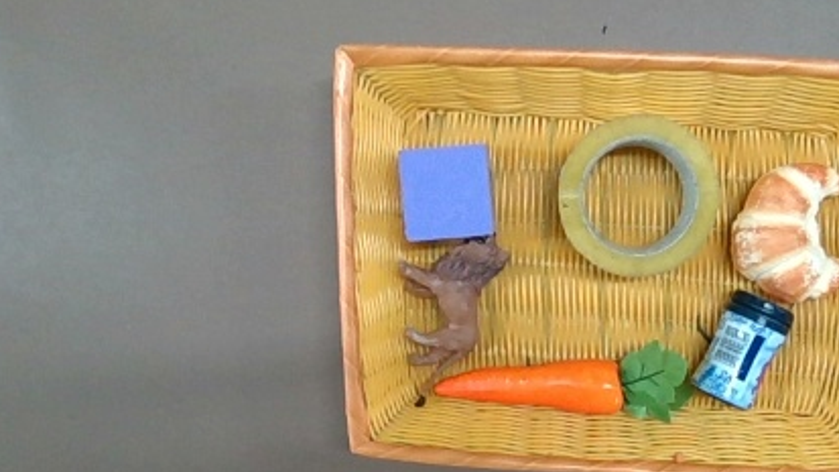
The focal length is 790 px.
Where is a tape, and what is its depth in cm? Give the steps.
Location: (653, 133)
Edge pixels: (559, 196), (718, 196)
Size in the image = 718 − 559 = 159 px
Real size ≈ 11.0 cm
Depth = focal length × real size ÷ size in the image = 790 × 11.0 ÷ 159 = 54.7 cm
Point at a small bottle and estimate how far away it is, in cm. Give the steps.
Location: (752, 330)
Edge pixels: (721, 398), (765, 301)
Size in the image = √((765 − 721)² + (398 − 301)²) = 107 px
Real size ≈ 7.6 cm
Depth = focal length × real size ÷ size in the image = 790 × 7.6 ÷ 107 = 56.1 cm
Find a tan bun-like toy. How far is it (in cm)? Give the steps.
Location: (781, 251)
Edge pixels: (779, 166), (797, 299)
Size in the image = √((797 − 779)² + (299 − 166)²) = 134 px
Real size ≈ 9.4 cm
Depth = focal length × real size ÷ size in the image = 790 × 9.4 ÷ 134 = 55.4 cm
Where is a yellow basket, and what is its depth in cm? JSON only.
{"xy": [825, 422], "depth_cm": 60.3}
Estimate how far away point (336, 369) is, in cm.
62.1
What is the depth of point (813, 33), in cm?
57.0
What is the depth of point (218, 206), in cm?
60.5
